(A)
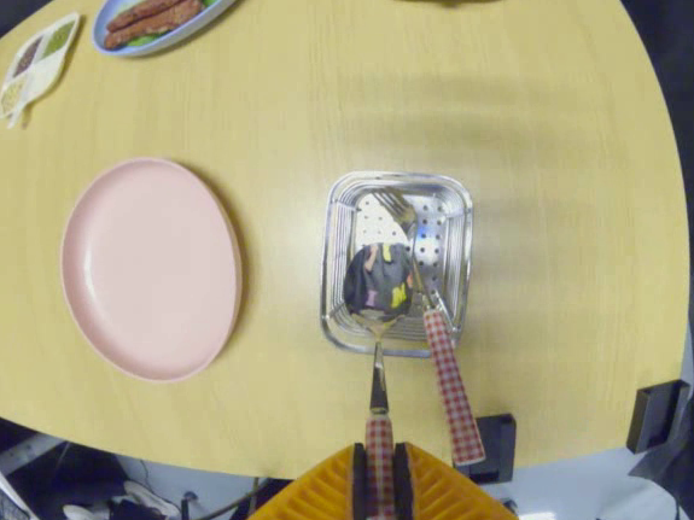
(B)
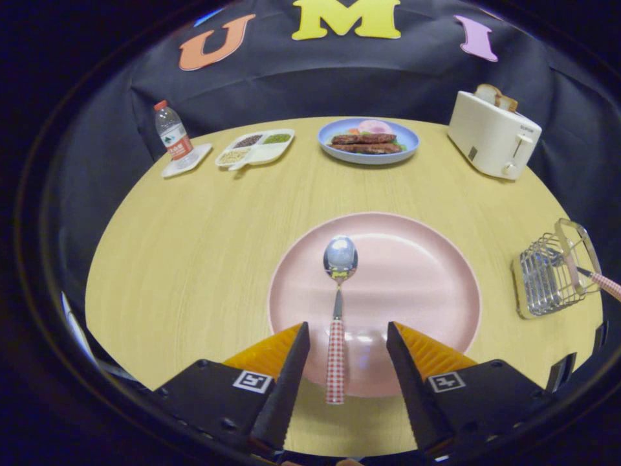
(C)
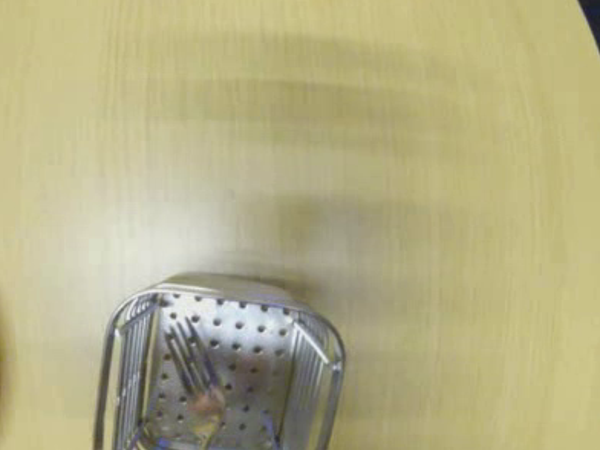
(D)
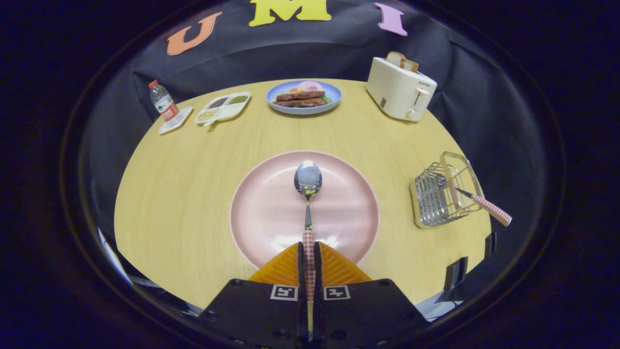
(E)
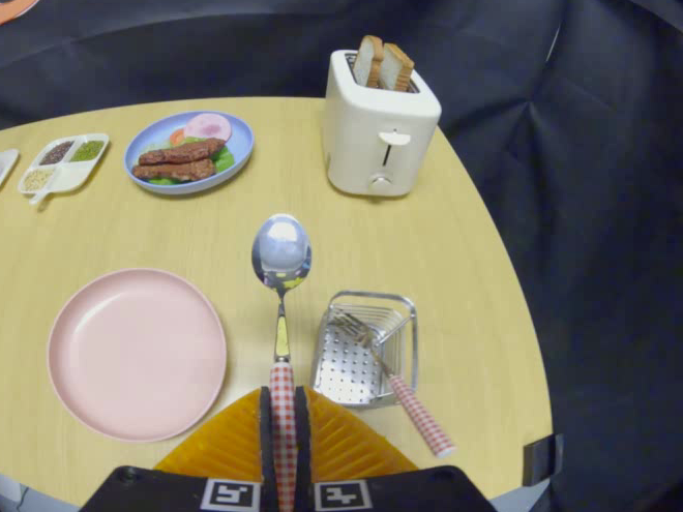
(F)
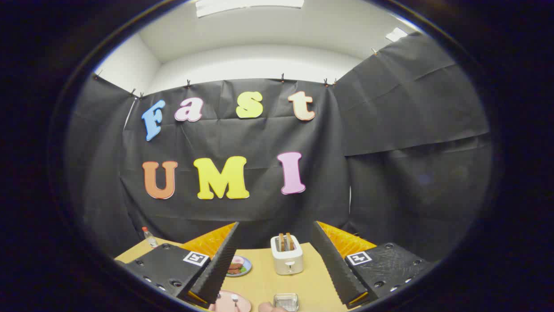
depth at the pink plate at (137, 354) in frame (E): 28.0 centimetres
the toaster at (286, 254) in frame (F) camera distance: 44.6 centimetres
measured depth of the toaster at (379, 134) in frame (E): 36.7 centimetres
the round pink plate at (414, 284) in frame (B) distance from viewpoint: 18.4 centimetres
